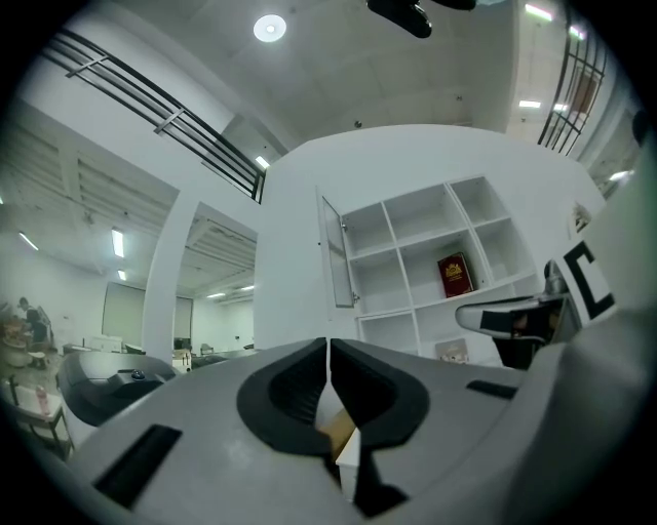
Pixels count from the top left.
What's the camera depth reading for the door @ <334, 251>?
716 mm

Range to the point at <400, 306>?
901 mm

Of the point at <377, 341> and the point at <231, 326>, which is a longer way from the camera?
the point at <231, 326>

